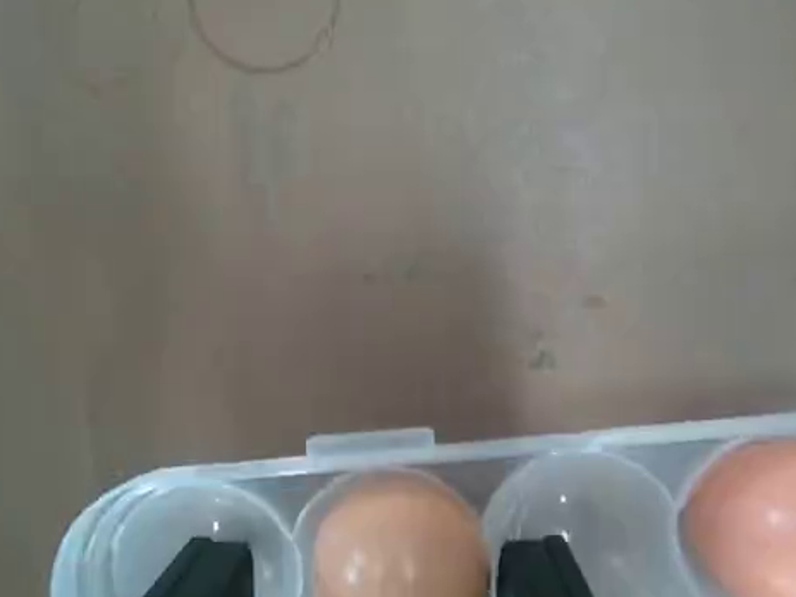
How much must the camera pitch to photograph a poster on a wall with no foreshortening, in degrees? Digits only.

84

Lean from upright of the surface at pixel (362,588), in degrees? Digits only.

74

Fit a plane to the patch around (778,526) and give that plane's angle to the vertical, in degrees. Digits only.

58

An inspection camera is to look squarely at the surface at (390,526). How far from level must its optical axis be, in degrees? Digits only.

46

